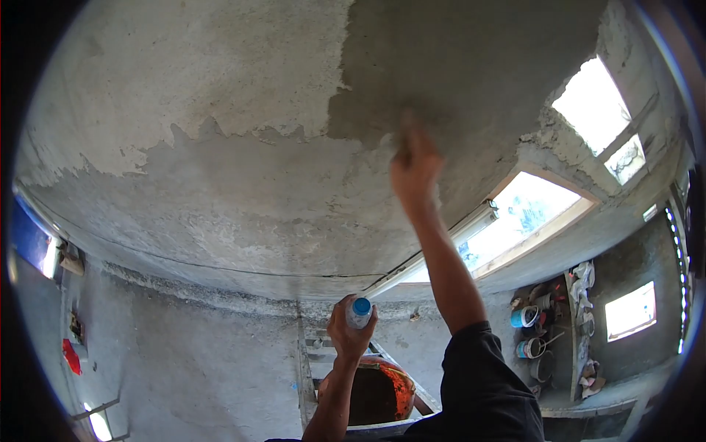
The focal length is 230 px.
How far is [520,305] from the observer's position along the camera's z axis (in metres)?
2.37

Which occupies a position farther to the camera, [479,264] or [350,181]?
[479,264]

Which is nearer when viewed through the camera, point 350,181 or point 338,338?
point 338,338

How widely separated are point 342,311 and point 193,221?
62.6cm

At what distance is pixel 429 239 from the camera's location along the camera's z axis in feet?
1.07

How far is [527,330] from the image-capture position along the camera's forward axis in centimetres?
219.2

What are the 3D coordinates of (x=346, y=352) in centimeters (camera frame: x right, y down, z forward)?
(-1.9, 24.6, 37.1)

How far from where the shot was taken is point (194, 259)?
1007mm

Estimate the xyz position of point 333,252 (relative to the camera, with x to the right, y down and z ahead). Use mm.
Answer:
(-96, 127, 906)

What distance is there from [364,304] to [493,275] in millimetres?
1453

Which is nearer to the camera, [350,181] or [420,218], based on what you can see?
[420,218]

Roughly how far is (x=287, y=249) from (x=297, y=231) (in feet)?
0.56

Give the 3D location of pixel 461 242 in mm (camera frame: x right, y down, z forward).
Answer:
(344, 71, 690)

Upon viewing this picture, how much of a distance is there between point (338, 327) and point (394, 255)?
24.88 inches

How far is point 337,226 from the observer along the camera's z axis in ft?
2.35

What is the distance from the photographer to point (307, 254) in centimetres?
92.2

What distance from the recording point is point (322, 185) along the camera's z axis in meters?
0.54

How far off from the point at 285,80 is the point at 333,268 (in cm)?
90.4

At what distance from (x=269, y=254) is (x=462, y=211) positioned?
0.77 m

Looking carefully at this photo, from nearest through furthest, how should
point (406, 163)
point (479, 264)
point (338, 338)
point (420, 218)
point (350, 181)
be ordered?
1. point (406, 163)
2. point (420, 218)
3. point (338, 338)
4. point (350, 181)
5. point (479, 264)

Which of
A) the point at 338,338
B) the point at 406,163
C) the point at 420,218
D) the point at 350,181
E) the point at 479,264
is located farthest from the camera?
the point at 479,264

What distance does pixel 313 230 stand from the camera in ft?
2.42

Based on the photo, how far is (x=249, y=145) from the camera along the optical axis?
40.3 centimetres
